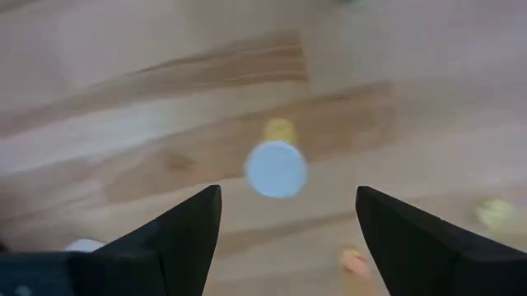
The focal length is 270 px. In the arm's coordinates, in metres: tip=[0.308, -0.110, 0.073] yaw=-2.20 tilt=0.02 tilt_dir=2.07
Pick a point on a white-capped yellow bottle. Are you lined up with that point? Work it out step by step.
White-capped yellow bottle: at (277, 164)
Going straight down, the gripper lands at: (288, 186)
Gap right in the image ≈ -0.006 m
Gap up in the image ≈ 0.009 m
Image right, in the arm's axes = (cos(yaw), sin(yaw)) = (cos(-2.20), sin(-2.20)) = (-0.589, -0.808)
Image up, in the arm's axes = (-sin(yaw), cos(yaw)) = (0.808, -0.589)
Move = gap right * image right + gap up * image up = -0.006 * (-0.589, -0.808) + 0.009 * (0.808, -0.589) = (0.011, 0.000) m
New position = tip + move = (0.308, -0.110) + (0.011, 0.000) = (0.319, -0.110) m
Distance to move = sqrt(0.011^2 + 0.000^2) = 0.011 m
Lined up (within 0.02 m)? 0.011 < 0.02, so yes
